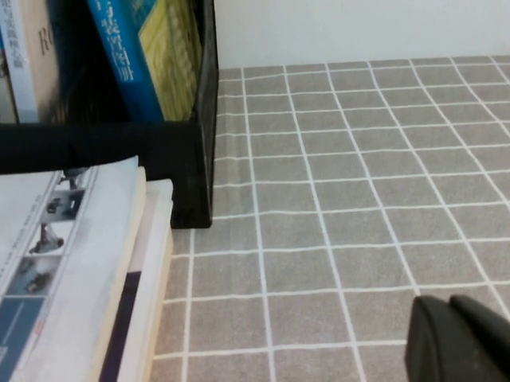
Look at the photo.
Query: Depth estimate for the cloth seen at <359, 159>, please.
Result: around 43.3 cm
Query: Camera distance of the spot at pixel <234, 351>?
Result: around 28.2 cm
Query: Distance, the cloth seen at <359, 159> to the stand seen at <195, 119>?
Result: around 17.9 cm
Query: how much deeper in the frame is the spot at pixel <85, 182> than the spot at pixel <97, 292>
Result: around 6.0 cm
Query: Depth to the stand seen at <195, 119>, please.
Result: around 31.3 cm
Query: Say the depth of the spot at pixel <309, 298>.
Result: around 31.2 cm
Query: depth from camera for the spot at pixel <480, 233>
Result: around 35.8 cm
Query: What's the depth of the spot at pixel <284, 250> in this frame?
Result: around 34.5 cm
